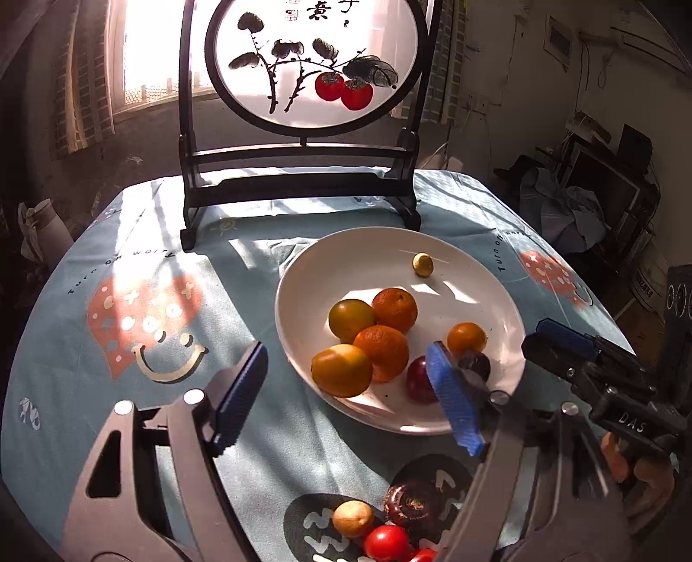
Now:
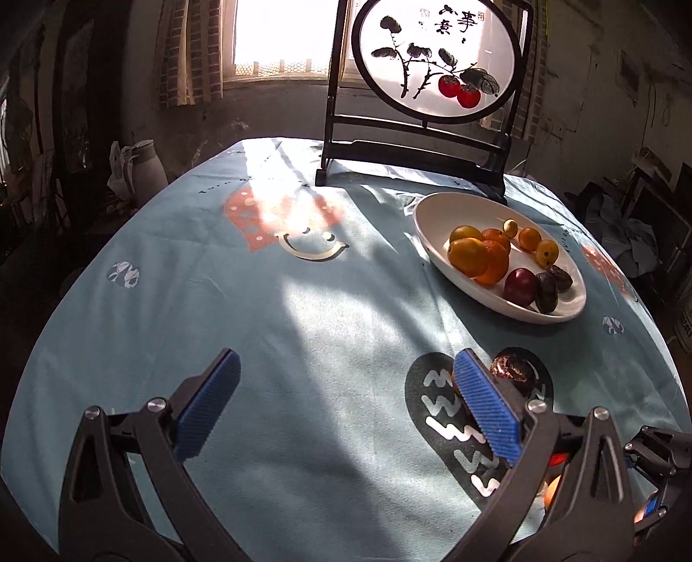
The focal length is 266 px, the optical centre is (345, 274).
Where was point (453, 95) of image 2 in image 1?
[336, 97]
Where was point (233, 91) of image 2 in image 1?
[125, 123]
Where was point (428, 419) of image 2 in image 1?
[315, 557]
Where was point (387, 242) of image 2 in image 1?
[252, 336]
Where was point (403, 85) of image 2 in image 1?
[271, 97]
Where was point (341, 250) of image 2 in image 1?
[200, 359]
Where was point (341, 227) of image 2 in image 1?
[199, 321]
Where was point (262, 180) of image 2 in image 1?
[127, 258]
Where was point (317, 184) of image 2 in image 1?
[185, 248]
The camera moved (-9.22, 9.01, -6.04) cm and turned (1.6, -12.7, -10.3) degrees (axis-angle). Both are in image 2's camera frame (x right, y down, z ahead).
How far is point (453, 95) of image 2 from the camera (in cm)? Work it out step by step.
Same point in image 1: (336, 97)
Lens distortion: too large to triangulate
Depth by eye ≈ 36.2 cm
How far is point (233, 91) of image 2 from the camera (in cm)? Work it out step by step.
Same point in image 1: (125, 123)
Lens distortion: too large to triangulate
Depth by eye ≈ 83.8 cm
